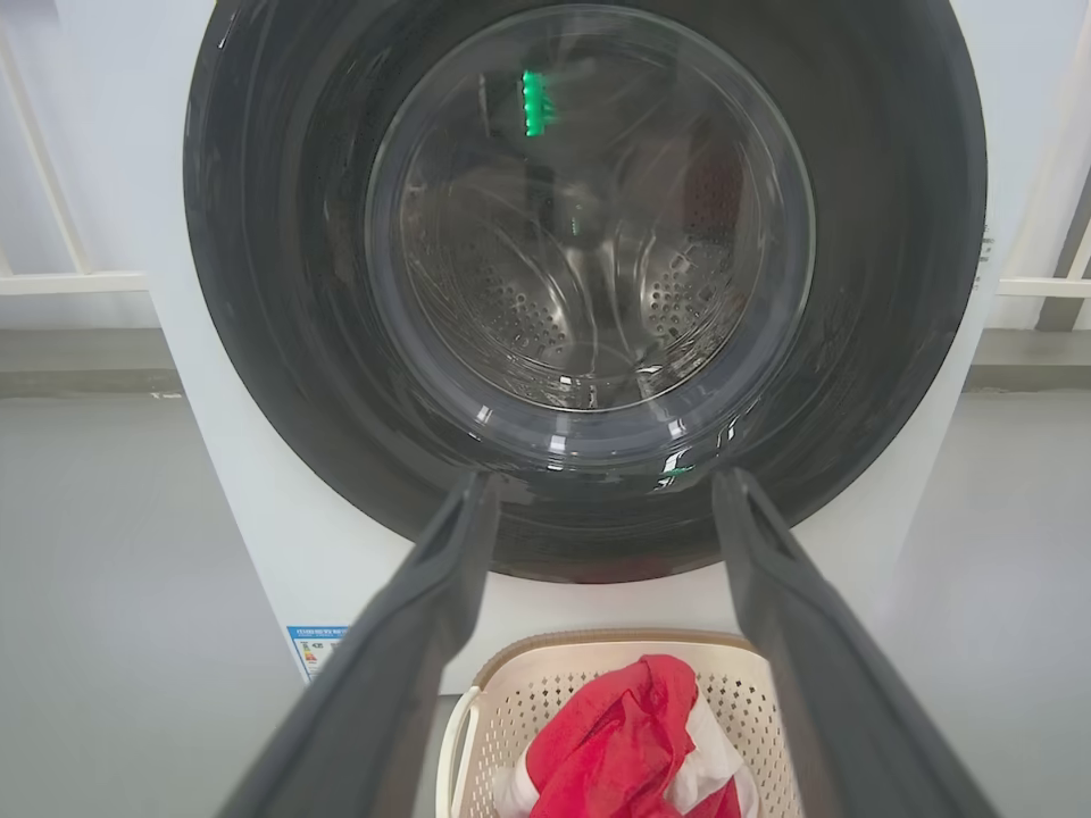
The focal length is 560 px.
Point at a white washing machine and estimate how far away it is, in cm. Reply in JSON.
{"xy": [419, 163], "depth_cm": 35.7}
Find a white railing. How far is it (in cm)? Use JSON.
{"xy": [86, 280], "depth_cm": 118.1}
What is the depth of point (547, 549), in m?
0.443
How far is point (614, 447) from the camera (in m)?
0.450
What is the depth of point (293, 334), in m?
0.366
